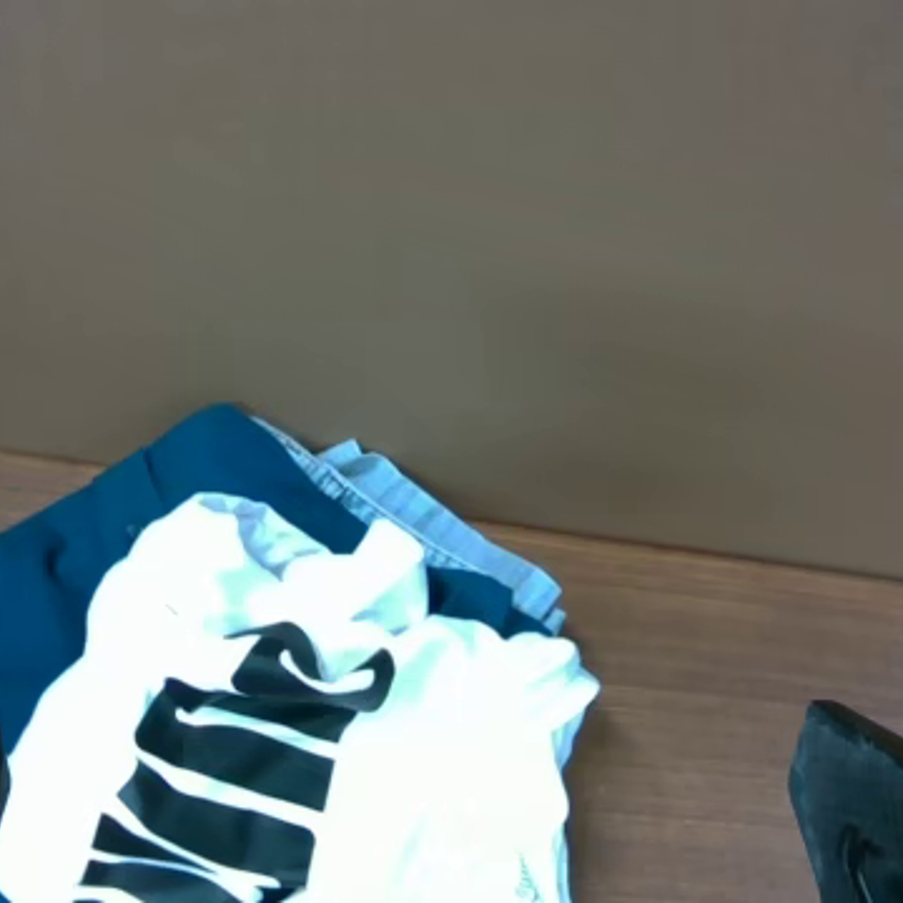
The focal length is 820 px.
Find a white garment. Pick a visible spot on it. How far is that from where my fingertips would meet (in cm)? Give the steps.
Where the fingertips would meet: at (397, 742), depth ≈ 9.5 cm
White garment: at (322, 753), depth ≈ 33.2 cm
Forward = object depth - fingertip depth = 33.2 - 9.5 = 23.7 cm
Right of the fingertips ≈ -3.3 cm
Down from the fingertips ≈ 8.9 cm
Total distance = √(forward² + right² + down²) = √(23.7² + (-3.3)² + 8.9²) = 25.5 cm
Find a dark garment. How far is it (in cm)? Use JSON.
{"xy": [216, 455], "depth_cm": 42.1}
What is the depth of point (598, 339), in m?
0.391
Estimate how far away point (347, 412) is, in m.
0.466
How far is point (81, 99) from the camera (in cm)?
31.5
